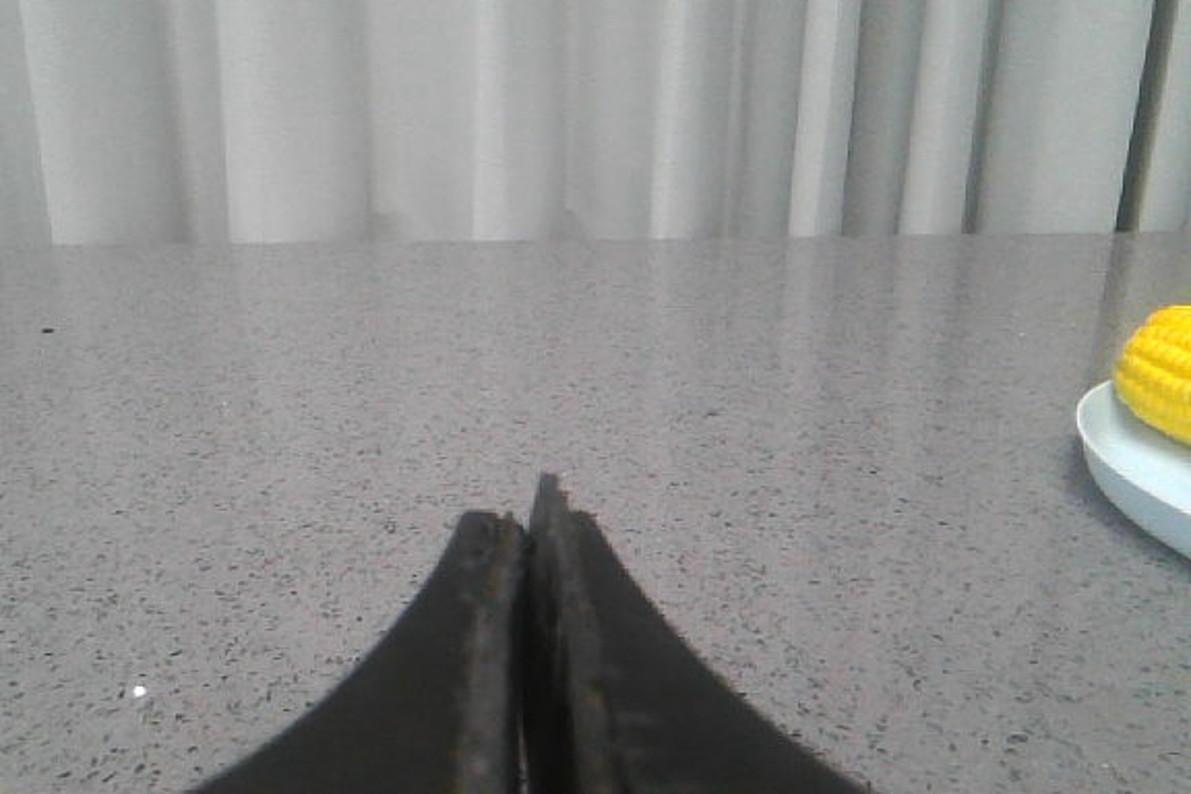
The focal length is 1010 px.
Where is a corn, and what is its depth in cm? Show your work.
Pixel: (1152, 377)
Opposite edges: (1152, 315), (1152, 426)
Size in pixels = 426 - 315 = 111 px
Real size ≈ 4.4 cm
Depth = focal length × real size / size in pixels = 1010 × 4.4 / 111 = 40.0 cm
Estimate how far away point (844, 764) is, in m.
0.23
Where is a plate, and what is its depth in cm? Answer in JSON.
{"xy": [1152, 460], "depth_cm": 37.4}
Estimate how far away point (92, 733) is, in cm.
24.5
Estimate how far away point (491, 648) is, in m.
0.09
